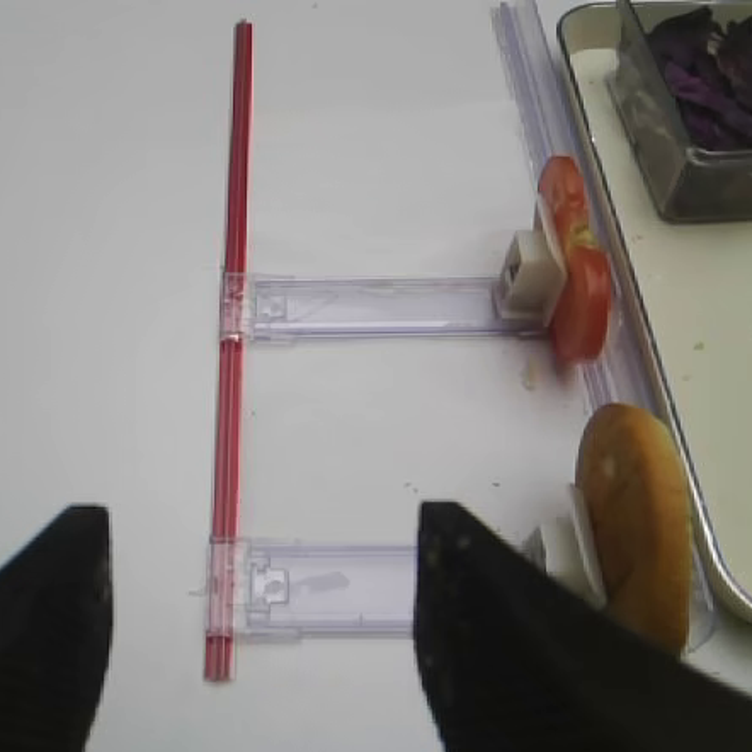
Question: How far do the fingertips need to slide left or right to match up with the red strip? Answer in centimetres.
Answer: 1.2 cm left

